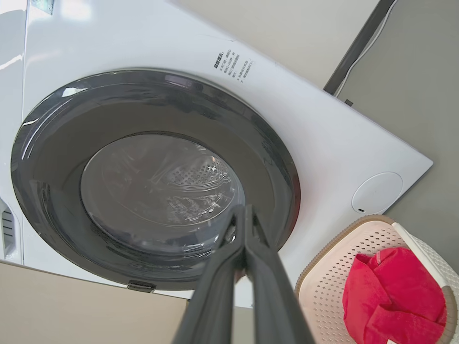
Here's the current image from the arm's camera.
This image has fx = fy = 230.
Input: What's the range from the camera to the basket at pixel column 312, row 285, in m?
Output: 0.434 m, roughly.
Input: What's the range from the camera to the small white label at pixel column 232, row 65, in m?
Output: 0.285 m, roughly.
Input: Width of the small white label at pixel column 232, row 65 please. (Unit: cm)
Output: roughly 2.8 cm
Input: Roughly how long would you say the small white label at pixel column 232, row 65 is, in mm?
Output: Maybe 43 mm.
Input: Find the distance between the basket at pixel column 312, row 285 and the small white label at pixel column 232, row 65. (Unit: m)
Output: Looks like 0.401 m.
